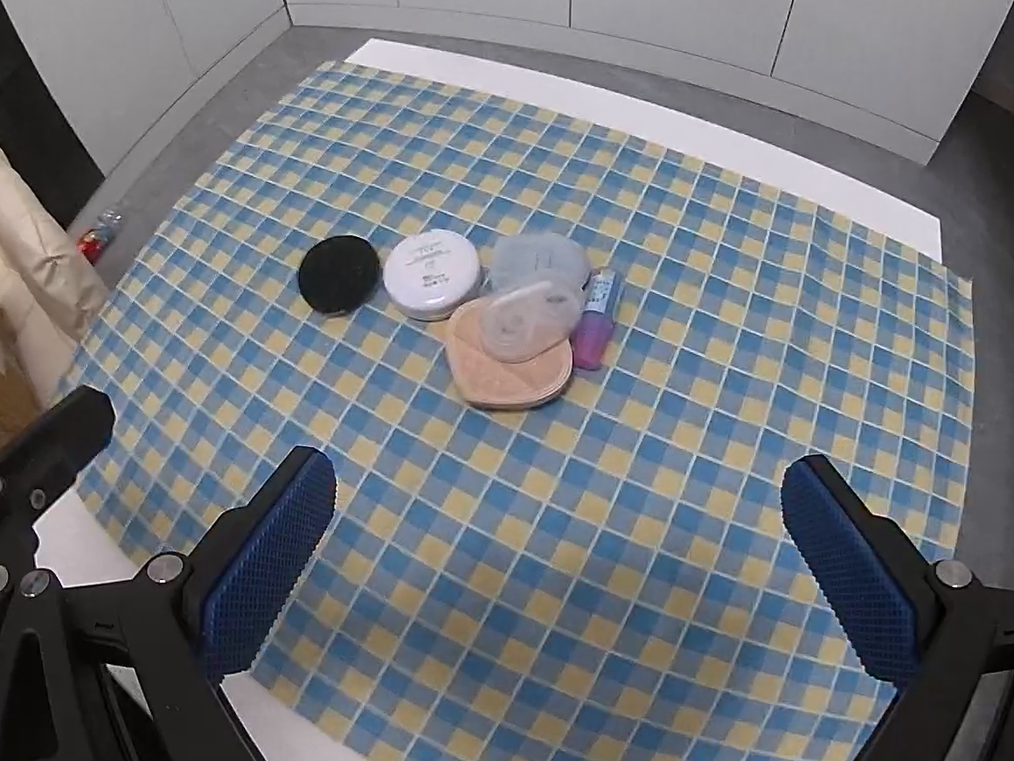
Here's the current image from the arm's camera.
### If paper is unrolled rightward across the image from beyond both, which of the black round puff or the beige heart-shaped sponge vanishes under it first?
The black round puff

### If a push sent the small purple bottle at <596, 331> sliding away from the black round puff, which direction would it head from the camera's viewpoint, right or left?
Right

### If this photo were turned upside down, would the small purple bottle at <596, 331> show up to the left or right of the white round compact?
Left

